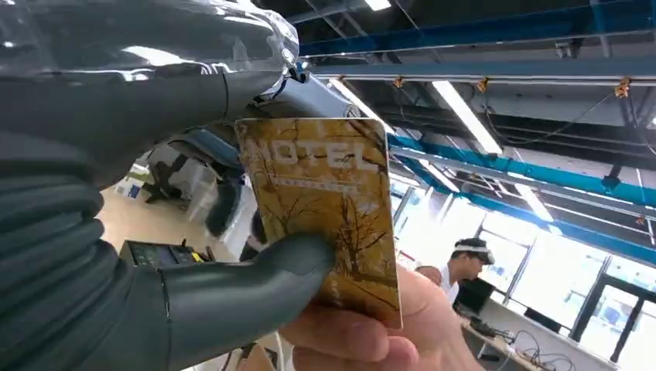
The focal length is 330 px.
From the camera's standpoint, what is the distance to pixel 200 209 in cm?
119.0

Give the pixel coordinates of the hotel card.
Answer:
(325, 217)

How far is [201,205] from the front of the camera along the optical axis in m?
1.187

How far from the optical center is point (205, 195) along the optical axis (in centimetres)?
118.5
